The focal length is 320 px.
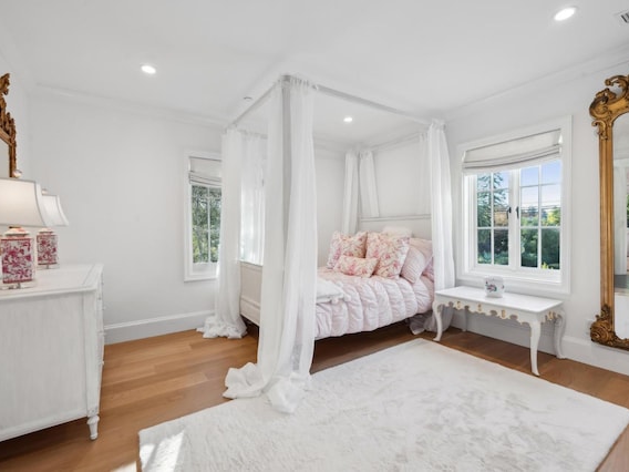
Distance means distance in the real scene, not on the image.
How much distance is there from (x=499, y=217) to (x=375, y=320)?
1824 mm

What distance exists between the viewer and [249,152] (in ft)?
12.4

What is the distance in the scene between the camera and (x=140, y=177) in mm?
3527

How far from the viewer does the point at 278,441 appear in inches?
69.0

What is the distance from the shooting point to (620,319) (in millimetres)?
2437

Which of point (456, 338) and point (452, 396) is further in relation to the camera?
point (456, 338)

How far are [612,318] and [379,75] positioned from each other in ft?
9.18

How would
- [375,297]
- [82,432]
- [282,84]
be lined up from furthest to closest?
[375,297] > [282,84] > [82,432]

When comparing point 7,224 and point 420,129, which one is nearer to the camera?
point 7,224

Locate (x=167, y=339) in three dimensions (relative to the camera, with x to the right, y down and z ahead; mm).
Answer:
(-1573, 1115, 3456)

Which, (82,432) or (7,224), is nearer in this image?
(7,224)

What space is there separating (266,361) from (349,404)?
69cm

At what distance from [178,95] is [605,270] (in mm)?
4162

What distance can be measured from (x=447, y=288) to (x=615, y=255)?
1427 millimetres

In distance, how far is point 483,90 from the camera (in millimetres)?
3045

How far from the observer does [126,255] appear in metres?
3.46

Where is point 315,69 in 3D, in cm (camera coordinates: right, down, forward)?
(1, -140, 265)

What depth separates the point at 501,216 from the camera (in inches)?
133

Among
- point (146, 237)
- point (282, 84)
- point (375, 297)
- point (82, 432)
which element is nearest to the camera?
point (82, 432)

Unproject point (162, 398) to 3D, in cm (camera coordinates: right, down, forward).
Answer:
(-106, 114, 225)

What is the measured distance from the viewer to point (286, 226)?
2.44 meters

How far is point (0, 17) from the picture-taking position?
2073 mm

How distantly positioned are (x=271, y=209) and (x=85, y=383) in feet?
5.03
